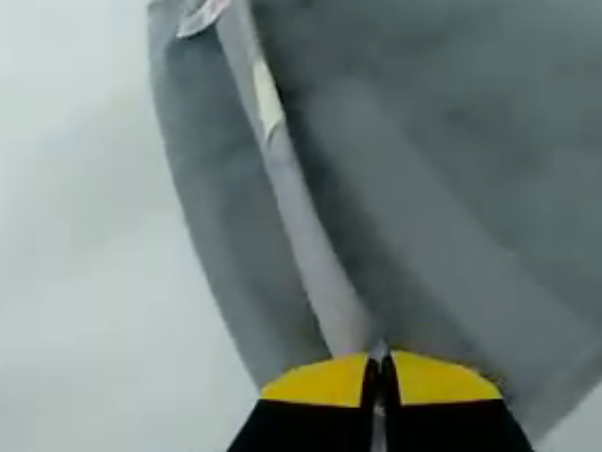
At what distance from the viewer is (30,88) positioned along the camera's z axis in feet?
1.006

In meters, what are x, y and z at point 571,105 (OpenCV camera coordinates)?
(0.148, -0.064, 0.210)

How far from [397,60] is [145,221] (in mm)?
168

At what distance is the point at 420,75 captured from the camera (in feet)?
0.776

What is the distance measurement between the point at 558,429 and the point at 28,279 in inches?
10.98

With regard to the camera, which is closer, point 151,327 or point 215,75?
point 151,327

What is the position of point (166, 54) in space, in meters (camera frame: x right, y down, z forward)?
(-0.097, -0.112, 0.284)

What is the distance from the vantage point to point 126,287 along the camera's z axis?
21.6 centimetres

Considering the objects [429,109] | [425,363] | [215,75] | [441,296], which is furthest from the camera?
[215,75]

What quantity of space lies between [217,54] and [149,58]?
0.054 m

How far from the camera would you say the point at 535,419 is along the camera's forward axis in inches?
6.16

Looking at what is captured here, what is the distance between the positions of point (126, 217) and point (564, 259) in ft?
0.726

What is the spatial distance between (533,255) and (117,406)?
8.12 inches

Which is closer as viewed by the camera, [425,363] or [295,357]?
[425,363]

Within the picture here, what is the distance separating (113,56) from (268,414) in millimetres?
295

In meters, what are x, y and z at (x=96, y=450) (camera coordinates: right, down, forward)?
(-0.104, 0.111, 0.184)

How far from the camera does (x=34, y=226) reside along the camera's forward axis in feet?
0.804

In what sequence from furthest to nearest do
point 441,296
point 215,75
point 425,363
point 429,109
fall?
point 215,75
point 429,109
point 441,296
point 425,363

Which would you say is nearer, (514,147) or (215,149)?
(514,147)

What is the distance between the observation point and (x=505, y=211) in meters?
0.194

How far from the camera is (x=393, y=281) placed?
0.629 feet

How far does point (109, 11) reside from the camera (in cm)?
32.9

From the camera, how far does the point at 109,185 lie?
0.245 meters
